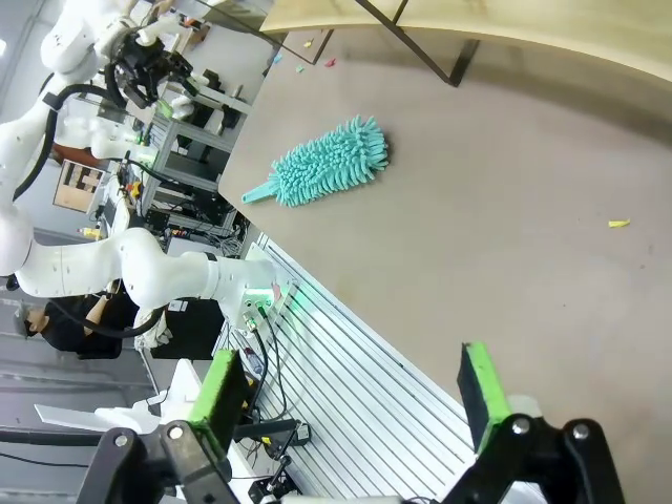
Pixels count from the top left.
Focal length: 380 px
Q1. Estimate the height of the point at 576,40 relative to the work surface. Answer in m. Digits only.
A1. 0.161

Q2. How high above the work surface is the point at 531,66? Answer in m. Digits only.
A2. 0.000

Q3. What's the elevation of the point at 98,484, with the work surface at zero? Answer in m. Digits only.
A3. 0.444

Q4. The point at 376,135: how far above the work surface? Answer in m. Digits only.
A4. 0.021

